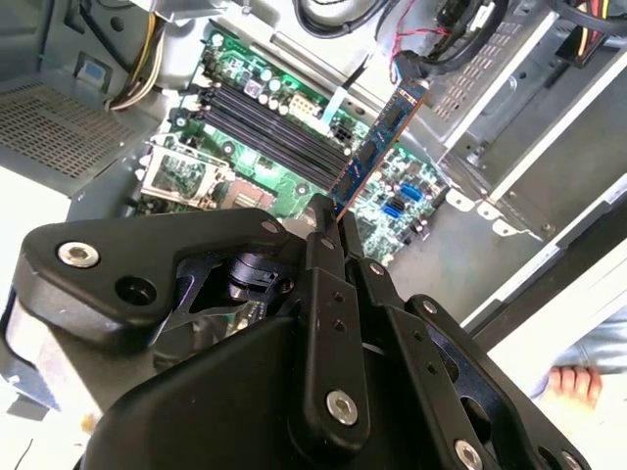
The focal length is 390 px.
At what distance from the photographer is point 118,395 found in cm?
6.1

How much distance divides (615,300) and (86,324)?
1.922ft

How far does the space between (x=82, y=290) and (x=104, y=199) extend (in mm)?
239

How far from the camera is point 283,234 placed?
0.12 meters

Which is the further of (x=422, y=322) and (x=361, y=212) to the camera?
(x=361, y=212)

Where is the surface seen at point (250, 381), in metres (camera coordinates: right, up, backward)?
(-0.011, -0.026, -0.068)

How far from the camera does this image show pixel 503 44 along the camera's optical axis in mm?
203

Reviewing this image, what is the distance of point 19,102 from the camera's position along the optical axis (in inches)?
9.60

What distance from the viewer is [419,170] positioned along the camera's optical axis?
34.5cm

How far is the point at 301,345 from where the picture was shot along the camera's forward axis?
0.08 meters

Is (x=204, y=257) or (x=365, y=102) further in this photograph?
(x=365, y=102)

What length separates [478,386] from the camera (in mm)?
96

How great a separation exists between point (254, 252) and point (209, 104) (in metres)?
0.24

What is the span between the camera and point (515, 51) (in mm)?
185

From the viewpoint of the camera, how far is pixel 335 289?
95mm

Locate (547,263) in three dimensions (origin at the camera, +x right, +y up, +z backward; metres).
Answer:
(0.133, -0.017, -0.218)

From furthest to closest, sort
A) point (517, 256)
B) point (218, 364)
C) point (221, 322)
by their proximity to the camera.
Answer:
point (221, 322) → point (517, 256) → point (218, 364)

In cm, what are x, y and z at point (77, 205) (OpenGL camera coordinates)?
(-13.4, 1.7, -22.0)

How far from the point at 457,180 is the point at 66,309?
0.20 metres

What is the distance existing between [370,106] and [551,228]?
17.3 centimetres

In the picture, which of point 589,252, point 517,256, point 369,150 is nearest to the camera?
point 369,150

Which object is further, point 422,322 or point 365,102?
point 365,102

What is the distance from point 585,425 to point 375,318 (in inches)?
36.91
